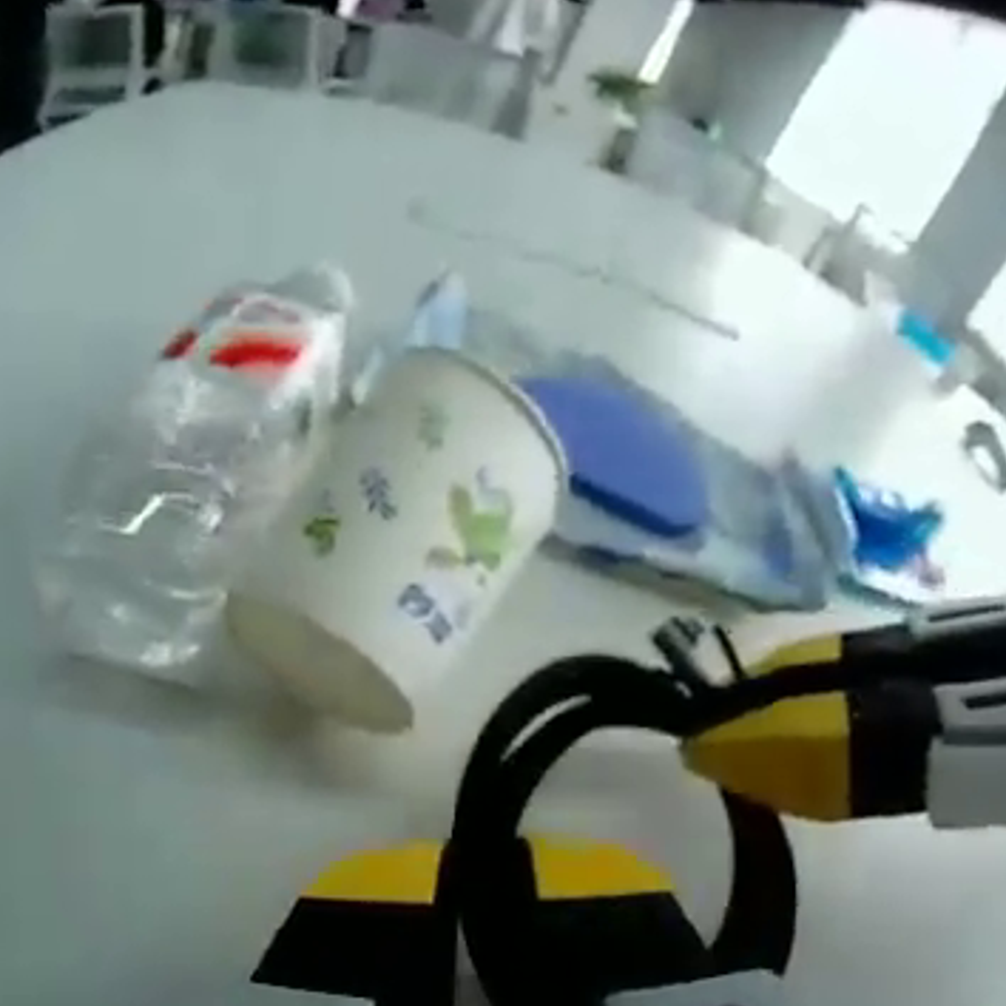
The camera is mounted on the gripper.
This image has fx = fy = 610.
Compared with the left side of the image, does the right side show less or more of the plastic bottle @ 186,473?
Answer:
less
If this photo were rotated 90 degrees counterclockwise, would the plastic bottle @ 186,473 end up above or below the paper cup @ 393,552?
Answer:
below
